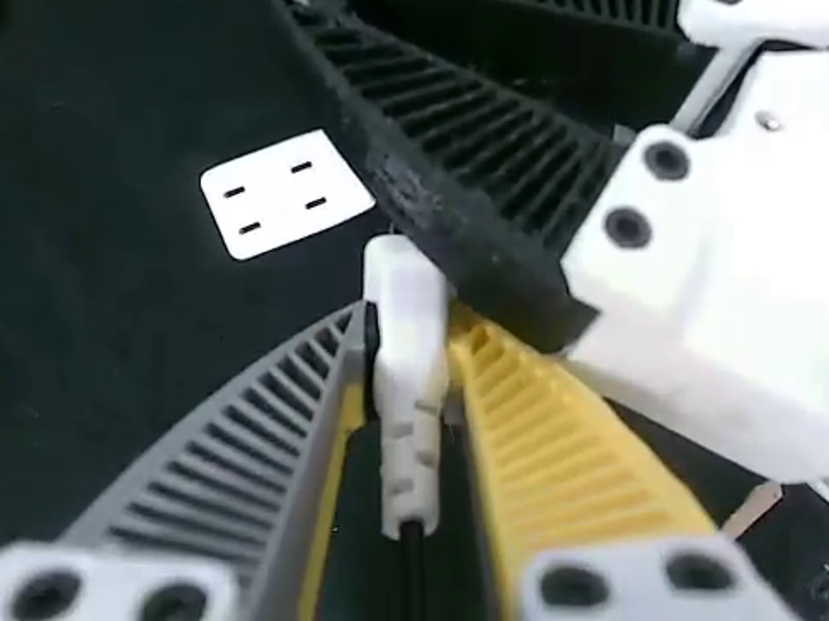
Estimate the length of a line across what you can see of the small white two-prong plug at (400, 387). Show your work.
Physical size ~ 1.1 cm
Endpoints: (373, 387), (446, 387)
Size in the image = 446 - 373 = 73 px
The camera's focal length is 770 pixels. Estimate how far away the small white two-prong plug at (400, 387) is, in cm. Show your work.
Depth = focal length * physical size / size in the image = 770 * 1.1 / 73 = 11.6 cm
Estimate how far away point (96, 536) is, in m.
0.079
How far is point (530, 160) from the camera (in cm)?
11.0
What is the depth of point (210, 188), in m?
0.273
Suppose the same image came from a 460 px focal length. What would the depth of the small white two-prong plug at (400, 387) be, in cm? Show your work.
Depth = focal length * physical size / size in the image = 460 * 1.1 / 73 = 6.9 cm
